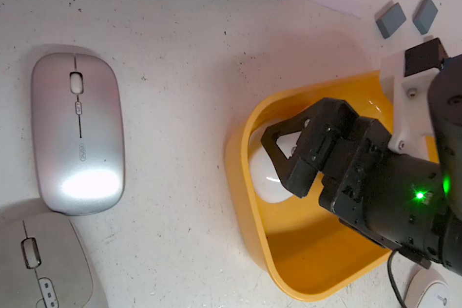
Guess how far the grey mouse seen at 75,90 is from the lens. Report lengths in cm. 23.1 cm.
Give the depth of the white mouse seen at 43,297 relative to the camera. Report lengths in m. 0.204 m.
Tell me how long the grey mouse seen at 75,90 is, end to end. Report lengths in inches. 4.3 in.
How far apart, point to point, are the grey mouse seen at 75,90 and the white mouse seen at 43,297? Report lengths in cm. 13.0 cm.
